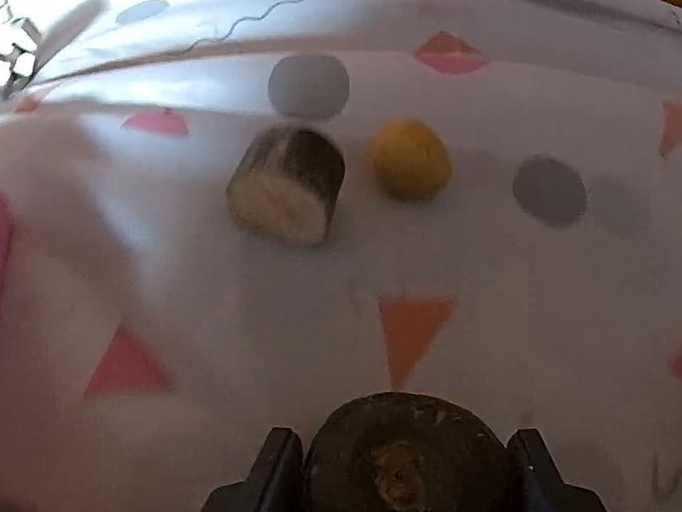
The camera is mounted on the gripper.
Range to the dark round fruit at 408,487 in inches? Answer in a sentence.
The estimated depth of the dark round fruit at 408,487 from the camera is 3.9 inches.
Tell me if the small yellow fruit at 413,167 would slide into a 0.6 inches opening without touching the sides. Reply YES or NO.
NO
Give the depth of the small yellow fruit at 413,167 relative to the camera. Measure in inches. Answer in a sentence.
The picture puts the small yellow fruit at 413,167 at a depth of 6.7 inches.
